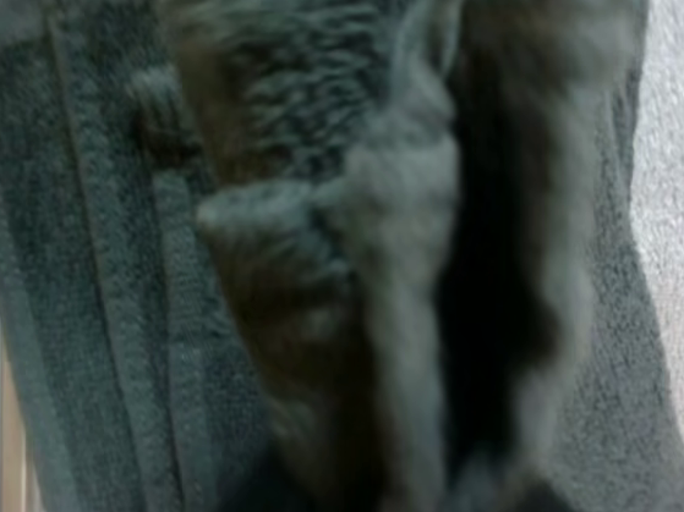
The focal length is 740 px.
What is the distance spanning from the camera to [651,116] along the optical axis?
0.743ft

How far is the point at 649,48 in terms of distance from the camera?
0.727ft

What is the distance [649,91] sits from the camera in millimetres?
225

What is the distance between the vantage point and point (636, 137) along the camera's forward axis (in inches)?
8.95

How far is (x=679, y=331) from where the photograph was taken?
24.4cm

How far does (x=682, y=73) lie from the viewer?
0.736 feet

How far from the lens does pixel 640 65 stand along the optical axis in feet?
0.73

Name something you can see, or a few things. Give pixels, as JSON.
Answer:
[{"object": "flatter hemmed layers", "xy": [83, 288]}]
